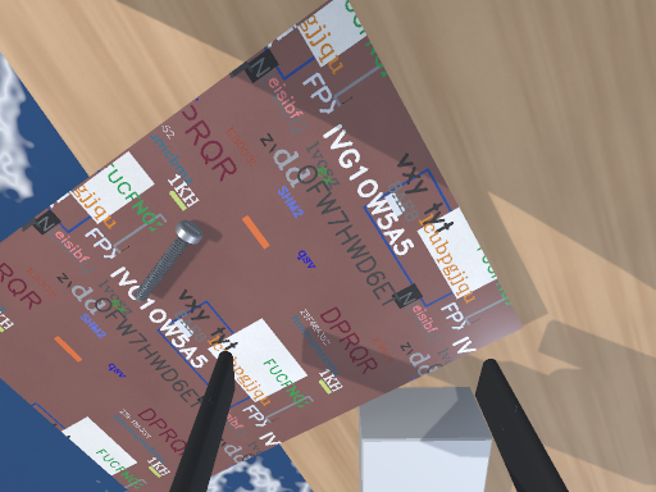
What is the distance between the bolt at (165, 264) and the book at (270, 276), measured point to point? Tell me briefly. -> My estimate is 3.9 cm.
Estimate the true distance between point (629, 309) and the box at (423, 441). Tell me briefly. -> Around 11.3 cm.
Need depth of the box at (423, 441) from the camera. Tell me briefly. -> It's about 17.3 cm away.
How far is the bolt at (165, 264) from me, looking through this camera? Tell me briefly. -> I'd say 14.6 cm.
